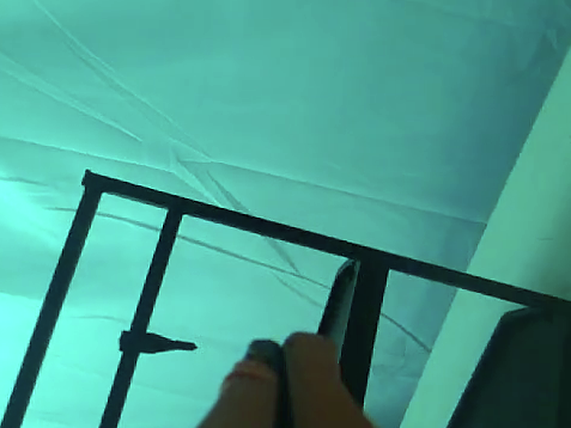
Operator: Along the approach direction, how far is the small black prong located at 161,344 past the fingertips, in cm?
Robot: 24.7 centimetres.
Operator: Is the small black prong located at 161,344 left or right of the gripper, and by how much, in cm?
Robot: Left by 8.3 centimetres.
